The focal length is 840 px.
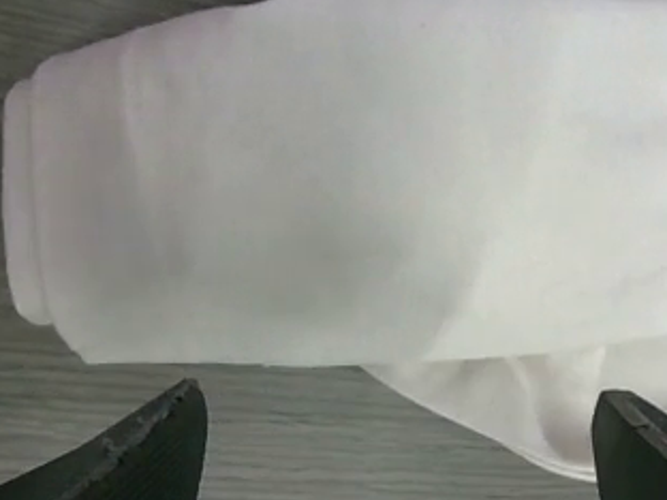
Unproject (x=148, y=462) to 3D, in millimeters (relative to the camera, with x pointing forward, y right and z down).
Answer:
(117, -25, 29)

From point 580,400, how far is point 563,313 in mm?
43

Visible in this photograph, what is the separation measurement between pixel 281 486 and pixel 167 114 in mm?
102

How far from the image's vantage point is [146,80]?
176 millimetres

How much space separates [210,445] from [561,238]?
0.333 ft

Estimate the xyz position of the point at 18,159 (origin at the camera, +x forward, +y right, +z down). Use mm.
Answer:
(179, -63, -18)

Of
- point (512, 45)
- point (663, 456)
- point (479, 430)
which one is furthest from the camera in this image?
point (479, 430)

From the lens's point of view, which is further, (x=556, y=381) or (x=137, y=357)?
(x=556, y=381)

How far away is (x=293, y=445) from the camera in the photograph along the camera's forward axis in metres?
0.221

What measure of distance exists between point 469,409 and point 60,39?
132mm

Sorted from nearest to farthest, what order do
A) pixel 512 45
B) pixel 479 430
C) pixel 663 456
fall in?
1. pixel 663 456
2. pixel 512 45
3. pixel 479 430

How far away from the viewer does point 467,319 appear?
194 mm

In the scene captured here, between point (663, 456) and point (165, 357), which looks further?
point (165, 357)

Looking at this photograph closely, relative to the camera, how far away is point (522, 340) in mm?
204

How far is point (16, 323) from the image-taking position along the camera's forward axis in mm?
196

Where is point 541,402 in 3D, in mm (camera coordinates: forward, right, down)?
(225, 57, 42)

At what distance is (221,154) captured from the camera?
17.8cm

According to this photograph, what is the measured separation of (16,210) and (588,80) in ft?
0.411

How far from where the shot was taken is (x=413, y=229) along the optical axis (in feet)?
0.611

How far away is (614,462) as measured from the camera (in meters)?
0.129

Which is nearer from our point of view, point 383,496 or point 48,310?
point 48,310

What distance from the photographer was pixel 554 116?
183 millimetres

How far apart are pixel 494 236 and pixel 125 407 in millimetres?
97
